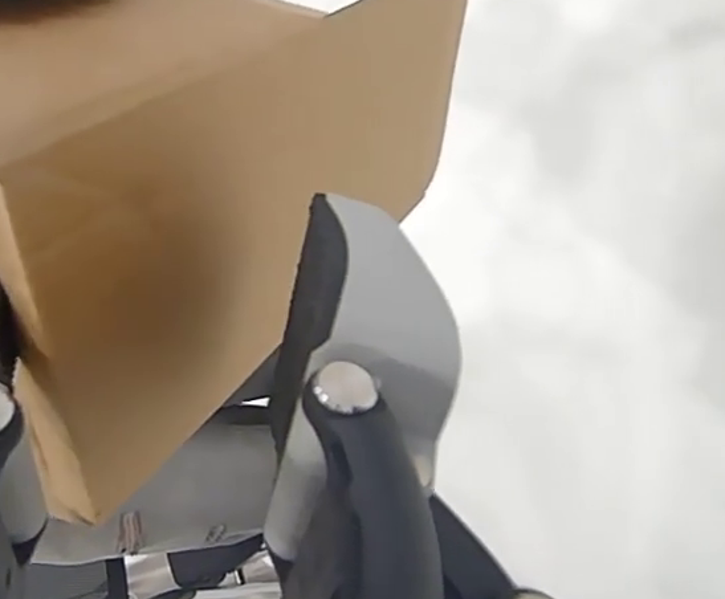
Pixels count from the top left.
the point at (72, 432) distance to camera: 4.4 in
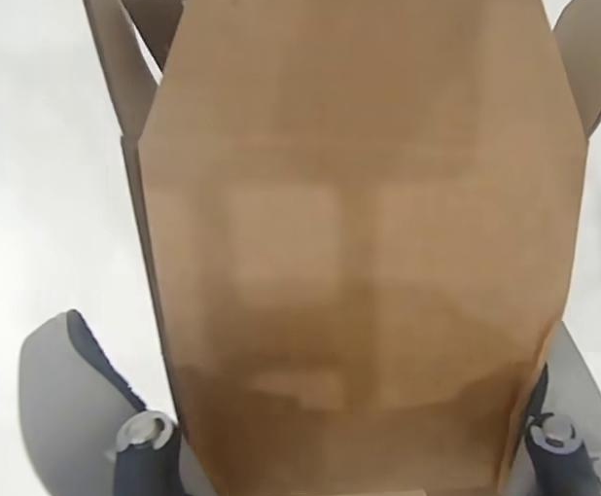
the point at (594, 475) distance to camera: 2.7 in
